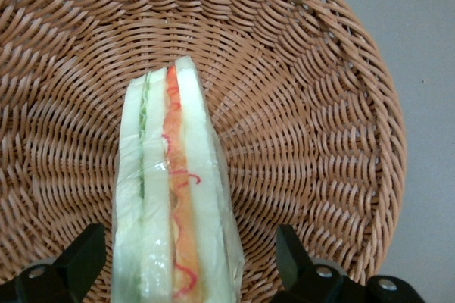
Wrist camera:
1. To line the hand up with the sandwich @ (176, 199), how far left or right, and how far up or down? Answer in a sentence.
The in-plane displacement between the gripper axis and the sandwich @ (176, 199) amounts to 5 mm to the left and 30 mm up.
